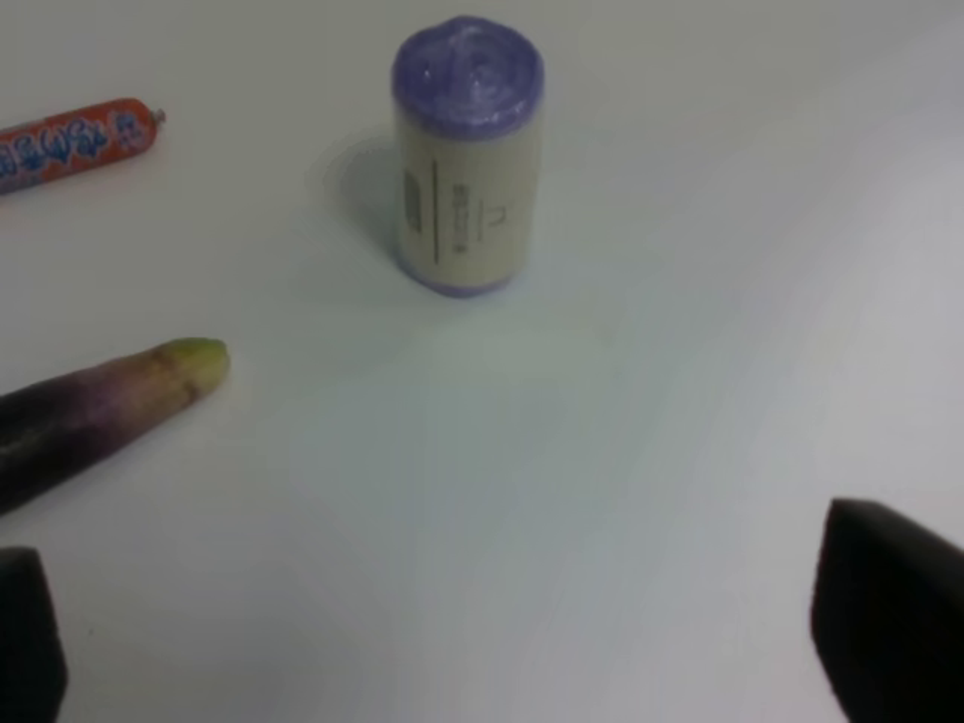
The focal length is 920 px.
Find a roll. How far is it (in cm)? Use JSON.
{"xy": [466, 158], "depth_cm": 36.8}
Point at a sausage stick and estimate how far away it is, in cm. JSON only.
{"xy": [68, 143], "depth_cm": 47.1}
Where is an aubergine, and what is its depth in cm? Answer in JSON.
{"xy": [107, 407], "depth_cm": 38.2}
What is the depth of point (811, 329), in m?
0.454
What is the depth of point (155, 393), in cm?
39.4
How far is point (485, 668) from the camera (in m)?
0.361
